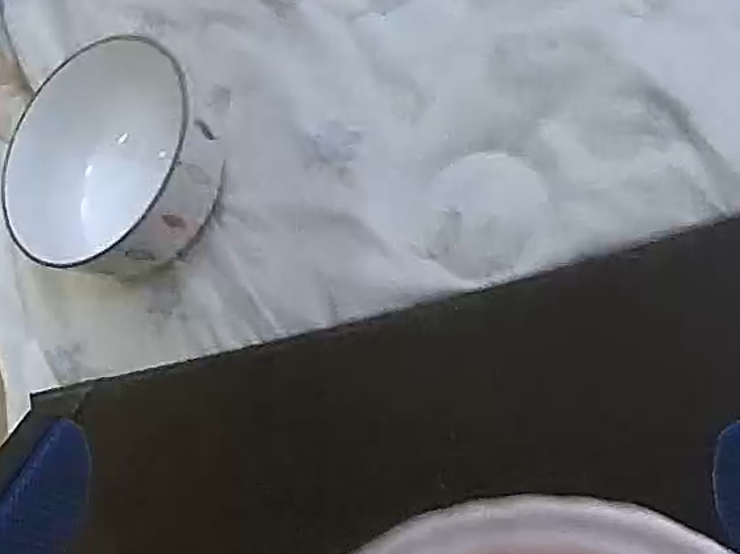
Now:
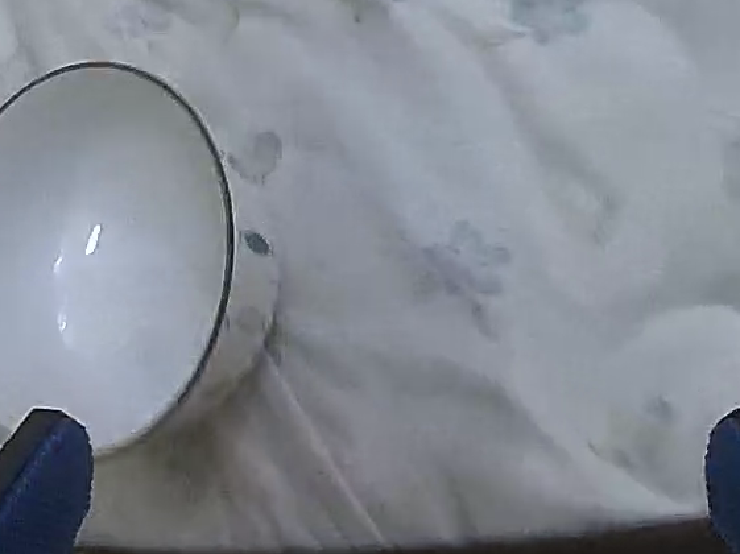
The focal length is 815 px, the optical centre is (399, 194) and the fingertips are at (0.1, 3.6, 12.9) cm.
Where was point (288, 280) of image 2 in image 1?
[230, 174]
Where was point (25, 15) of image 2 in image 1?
[72, 36]
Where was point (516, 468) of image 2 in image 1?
[364, 268]
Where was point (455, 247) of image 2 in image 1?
[329, 135]
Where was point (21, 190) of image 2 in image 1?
[63, 131]
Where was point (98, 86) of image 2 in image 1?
[118, 54]
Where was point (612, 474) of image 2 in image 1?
[423, 263]
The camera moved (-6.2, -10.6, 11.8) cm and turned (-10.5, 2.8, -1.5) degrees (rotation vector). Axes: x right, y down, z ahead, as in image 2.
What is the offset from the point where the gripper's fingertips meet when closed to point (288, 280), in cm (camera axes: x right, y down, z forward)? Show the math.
In image 1: (230, 174)
Lens distortion: small
Corrected for the turn = (230, 174) rotated by (10.5, -2.8, 1.5) degrees = (186, 16)
Parallax in y = 16 - 280 = -264 px
Pixels from centre = 16 - 194 = -178 px
Depth = (focal length × move down - pixels from centre × move ahead) / parallax = (815 × (-10.6) - (-178) × 11.8) / (-264) = (-8639 - (-2100.4)) / (-264) = -6538.6 / (-264) = 24.8 cm
Right of the camera = (x - centre x) × depth / focal length = (288 - 399) × 24.8 / 815 = -3.4 cm
Down from the camera = (y - centre y) × depth / focal length = (280 - 194) × 24.8 / 815 = 2.6 cm
From the fingertips = (right, down, depth) - fingertips = (-3.4, 2.6, 24.8) - (0.1, 3.6, 12.9) = (-3.5, -1.0, 11.9) cm
Would the fingertips close on that exact spot? no
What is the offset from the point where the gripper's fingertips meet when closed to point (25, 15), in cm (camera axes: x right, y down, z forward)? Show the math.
In image 1: (72, 36)
Lens distortion: noticeable, but triangulation still works here
Corrected for the turn = (72, 36) rotated by (10.5, -2.8, 1.5) degrees = (11, -142)
Parallax in y = -142 - 15 = -157 px
Pixels from centre = -142 - 194 = -336 px
Depth = (focal length × move down - pixels from centre × move ahead) / parallax = (815 × (-10.6) - (-336) × 11.8) / (-157) = (-8639 - (-3964.8)) / (-157) = -4674.2 / (-157) = 29.8 cm
Right of the camera ≈ -15.1 cm
Down from the camera ≈ -7.2 cm
From the fingertips = (right, down, depth) - fingertips = (-15.1, -7.2, 29.8) - (0.1, 3.6, 12.9) = (-15.2, -10.8, 16.9) cm
Would the fingertips close on that exact spot? no
